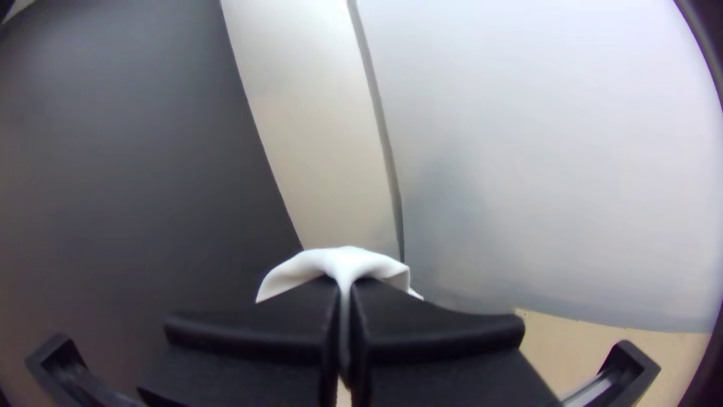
> What's the distance to the surface at (x=392, y=90) from the camera position (centimetres)? Return JSON.
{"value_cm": 54.9}
> the depth at the surface at (x=178, y=143) (centimetres)? Return JSON.
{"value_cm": 73.2}
> How far apart, point to point, are the surface at (x=443, y=247) and the surface at (x=392, y=90) (centimetres)? Return JSON.
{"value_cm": 44.2}
> Distance of the surface at (x=443, y=247) from the lens (centimetres)? Return JSON.
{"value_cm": 68.9}
